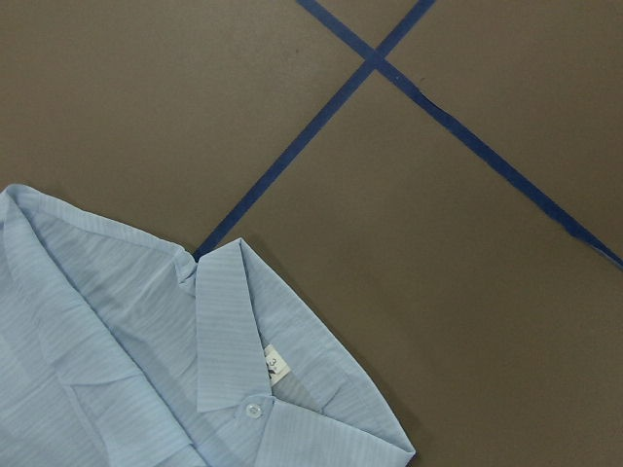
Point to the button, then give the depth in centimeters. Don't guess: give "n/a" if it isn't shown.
(253, 410), 34.4 centimeters
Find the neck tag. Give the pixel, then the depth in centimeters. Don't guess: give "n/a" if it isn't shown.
(274, 366), 34.5 centimeters
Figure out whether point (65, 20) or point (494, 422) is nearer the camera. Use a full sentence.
Of point (494, 422) and point (65, 20), nearest the camera position is point (494, 422).
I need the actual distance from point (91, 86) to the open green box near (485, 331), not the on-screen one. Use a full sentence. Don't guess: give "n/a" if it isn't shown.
n/a
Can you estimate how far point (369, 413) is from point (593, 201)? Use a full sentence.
The vector from point (593, 201) to point (369, 413) has a length of 21.8 centimeters.
